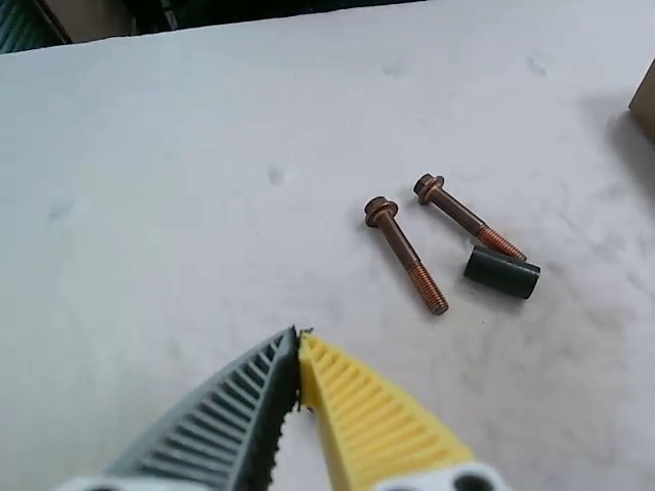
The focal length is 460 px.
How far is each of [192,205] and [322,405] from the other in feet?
0.706

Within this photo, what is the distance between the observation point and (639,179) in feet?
0.912

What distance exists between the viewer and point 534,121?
0.315 meters

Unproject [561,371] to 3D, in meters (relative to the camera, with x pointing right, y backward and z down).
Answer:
(0.107, -0.214, 0.057)

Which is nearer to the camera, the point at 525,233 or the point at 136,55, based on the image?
the point at 525,233

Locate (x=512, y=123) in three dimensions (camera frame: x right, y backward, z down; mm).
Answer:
(125, -316, -85)

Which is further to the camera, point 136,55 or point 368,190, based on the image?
point 136,55

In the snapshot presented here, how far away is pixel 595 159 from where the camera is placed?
11.43 inches

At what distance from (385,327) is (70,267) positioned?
0.184m

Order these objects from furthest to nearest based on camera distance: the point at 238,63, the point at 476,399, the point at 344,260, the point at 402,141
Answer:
the point at 238,63 → the point at 402,141 → the point at 344,260 → the point at 476,399

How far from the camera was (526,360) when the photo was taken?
0.218m

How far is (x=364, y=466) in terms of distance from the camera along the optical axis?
0.083 meters

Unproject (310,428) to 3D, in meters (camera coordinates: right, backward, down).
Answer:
(-0.008, -0.207, 0.081)

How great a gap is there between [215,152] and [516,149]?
0.201m

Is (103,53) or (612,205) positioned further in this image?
(103,53)

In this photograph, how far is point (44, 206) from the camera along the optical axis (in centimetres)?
30.2

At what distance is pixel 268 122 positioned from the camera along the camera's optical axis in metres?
0.336

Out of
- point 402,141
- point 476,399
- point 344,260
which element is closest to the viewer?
point 476,399

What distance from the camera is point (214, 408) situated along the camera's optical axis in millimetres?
93

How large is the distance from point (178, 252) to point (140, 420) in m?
0.095

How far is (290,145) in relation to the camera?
319 mm

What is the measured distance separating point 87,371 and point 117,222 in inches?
3.83

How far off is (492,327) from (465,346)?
18mm
